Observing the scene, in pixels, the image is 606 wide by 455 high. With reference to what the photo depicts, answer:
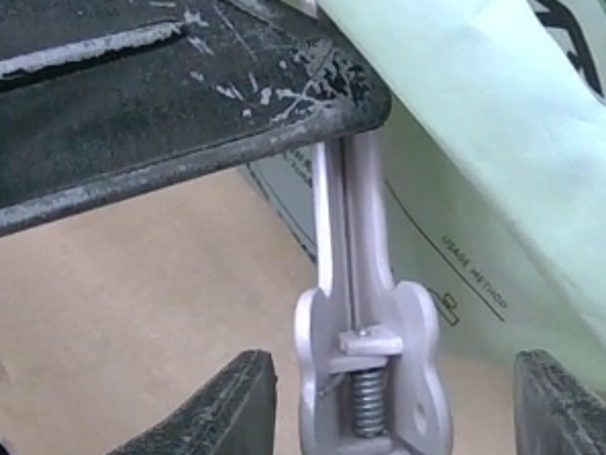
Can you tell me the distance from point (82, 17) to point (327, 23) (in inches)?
1.47

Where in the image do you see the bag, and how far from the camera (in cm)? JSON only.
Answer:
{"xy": [543, 119], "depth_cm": 11.0}

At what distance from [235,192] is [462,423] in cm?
12.2

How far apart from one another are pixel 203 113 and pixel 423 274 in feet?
0.242

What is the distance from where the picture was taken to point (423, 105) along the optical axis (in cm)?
11.7

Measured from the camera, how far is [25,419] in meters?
0.367

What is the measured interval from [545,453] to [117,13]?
0.091 m

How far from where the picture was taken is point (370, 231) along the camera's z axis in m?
0.150

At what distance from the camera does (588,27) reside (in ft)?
0.581

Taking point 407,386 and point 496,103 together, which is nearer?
point 496,103

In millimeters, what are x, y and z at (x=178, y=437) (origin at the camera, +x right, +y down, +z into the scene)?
(-14, 25, 105)

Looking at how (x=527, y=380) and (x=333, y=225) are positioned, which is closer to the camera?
(x=527, y=380)

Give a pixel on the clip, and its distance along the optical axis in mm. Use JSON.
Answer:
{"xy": [368, 425], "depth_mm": 148}

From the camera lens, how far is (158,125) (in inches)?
5.57

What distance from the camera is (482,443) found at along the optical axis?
29.9 cm

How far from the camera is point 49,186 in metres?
0.145

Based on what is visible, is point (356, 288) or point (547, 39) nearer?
point (547, 39)

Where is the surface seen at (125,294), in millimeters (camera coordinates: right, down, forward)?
(-68, 27, 356)

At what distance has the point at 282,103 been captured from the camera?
13.8cm
